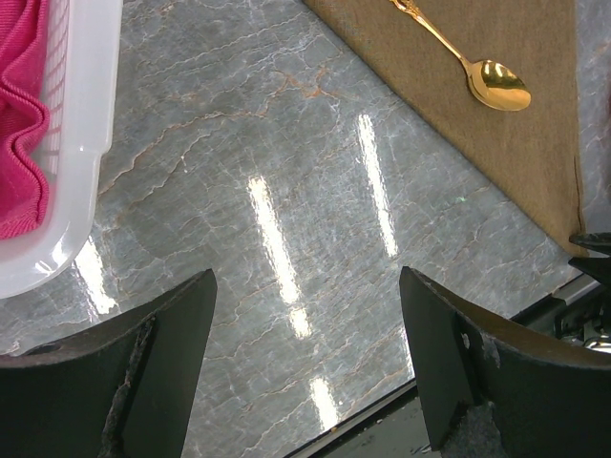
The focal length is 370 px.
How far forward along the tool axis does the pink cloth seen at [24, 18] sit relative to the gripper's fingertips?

Looks like 0.122 m.

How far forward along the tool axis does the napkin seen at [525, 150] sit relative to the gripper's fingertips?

Looks like 0.247 m.

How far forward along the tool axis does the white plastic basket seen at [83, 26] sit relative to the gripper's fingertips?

Looks like 0.073 m.

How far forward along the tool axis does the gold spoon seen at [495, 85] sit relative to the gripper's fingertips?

Looks like 0.246 m.

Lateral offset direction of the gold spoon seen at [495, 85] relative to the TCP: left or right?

Looks like right.

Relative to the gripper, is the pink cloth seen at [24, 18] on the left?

yes

